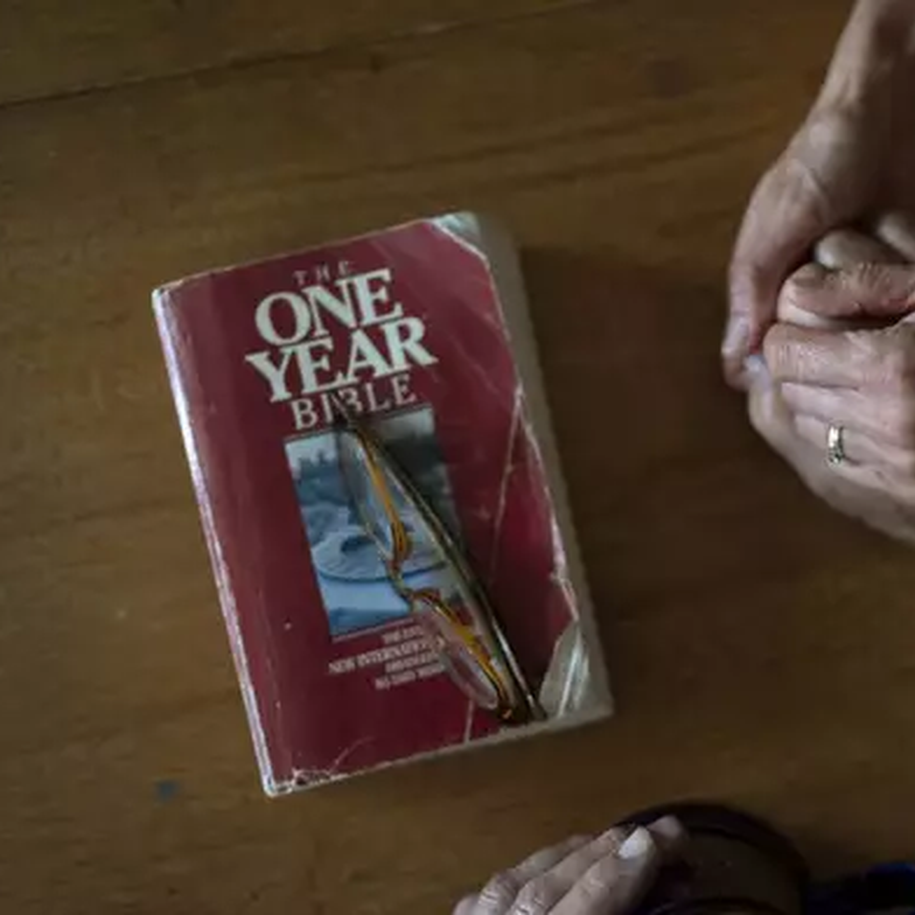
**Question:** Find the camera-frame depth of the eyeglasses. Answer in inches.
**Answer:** 43.0 inches

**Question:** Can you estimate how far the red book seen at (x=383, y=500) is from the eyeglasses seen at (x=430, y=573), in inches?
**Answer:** 1.3 inches

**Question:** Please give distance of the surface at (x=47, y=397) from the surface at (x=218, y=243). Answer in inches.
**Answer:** 3.6 inches

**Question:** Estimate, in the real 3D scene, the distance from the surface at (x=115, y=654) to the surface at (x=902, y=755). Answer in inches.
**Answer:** 12.4 inches

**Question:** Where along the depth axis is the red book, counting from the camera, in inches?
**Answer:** 42.9 inches

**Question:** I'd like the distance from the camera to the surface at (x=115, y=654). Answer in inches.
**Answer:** 43.6 inches

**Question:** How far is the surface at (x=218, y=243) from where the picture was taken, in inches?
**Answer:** 44.1 inches

